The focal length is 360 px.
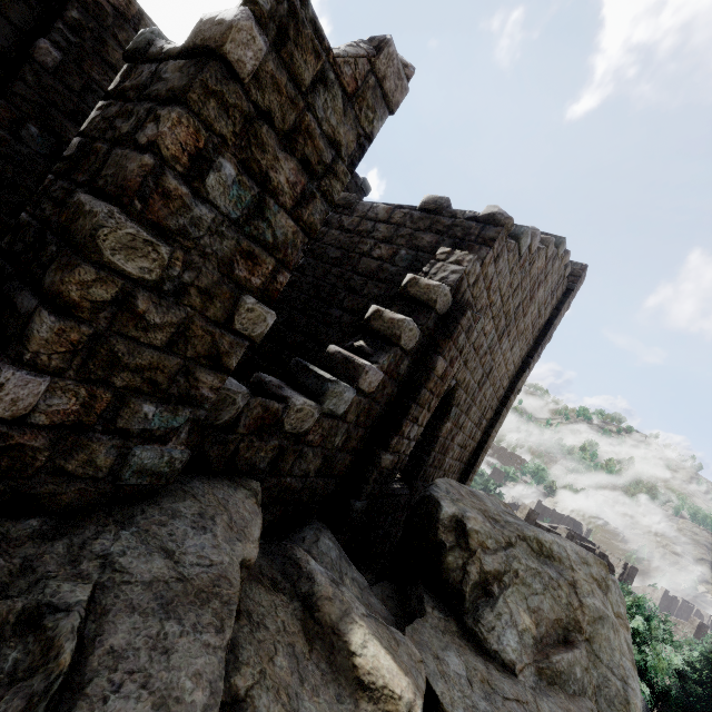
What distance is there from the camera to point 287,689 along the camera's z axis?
242cm

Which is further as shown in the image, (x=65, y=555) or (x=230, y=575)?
(x=230, y=575)

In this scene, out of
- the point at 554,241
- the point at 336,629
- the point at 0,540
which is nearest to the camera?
the point at 0,540

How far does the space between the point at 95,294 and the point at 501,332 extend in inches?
404

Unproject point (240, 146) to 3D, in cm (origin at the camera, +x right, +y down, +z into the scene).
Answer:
(-73, -133, 227)

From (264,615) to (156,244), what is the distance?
2905 millimetres

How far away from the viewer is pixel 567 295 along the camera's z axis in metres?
14.9

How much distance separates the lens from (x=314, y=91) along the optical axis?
2.50 meters

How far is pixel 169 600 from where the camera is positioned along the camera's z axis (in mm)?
2105

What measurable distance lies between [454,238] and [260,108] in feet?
19.6

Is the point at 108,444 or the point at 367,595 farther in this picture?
the point at 367,595

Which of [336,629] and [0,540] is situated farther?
[336,629]

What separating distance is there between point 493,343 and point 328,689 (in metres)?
9.24

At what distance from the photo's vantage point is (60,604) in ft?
5.74

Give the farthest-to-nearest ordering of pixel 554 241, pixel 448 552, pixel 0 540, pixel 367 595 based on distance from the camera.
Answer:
pixel 554 241 > pixel 448 552 > pixel 367 595 > pixel 0 540

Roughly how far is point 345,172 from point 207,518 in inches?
122

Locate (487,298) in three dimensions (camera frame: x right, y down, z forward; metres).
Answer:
(3.05, -1.33, 8.23)

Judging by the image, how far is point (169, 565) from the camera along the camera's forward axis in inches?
91.7

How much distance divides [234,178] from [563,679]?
834 centimetres

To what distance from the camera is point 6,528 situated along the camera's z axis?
201 cm

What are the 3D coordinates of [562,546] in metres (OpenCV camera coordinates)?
(4.44, 4.11, 7.66)

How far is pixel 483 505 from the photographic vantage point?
23.6 ft

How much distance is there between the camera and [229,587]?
2.42m
